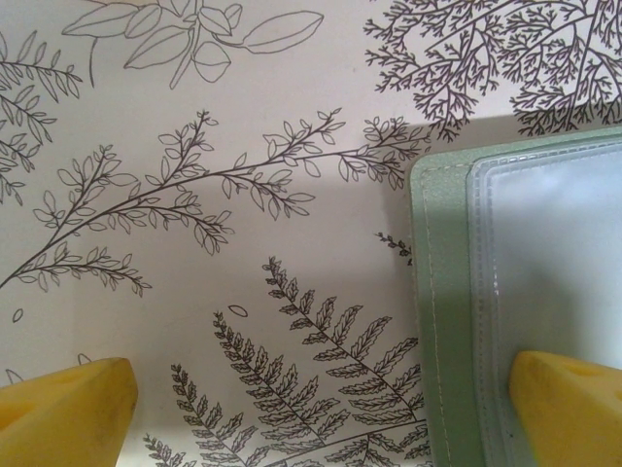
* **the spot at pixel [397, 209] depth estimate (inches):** 3.7
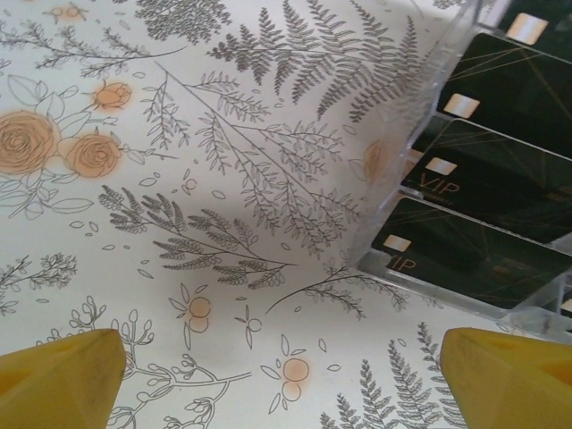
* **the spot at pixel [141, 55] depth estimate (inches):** 8.5
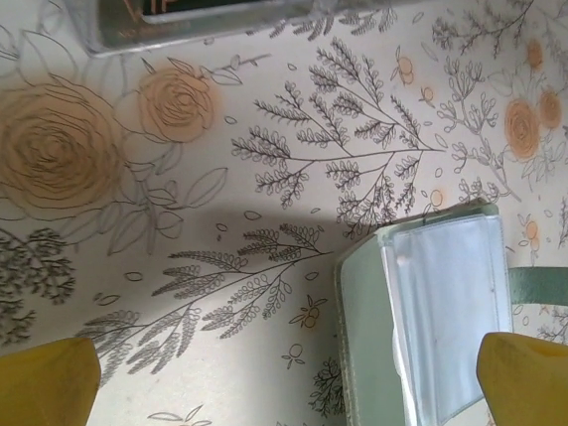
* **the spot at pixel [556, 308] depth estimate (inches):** 10.3
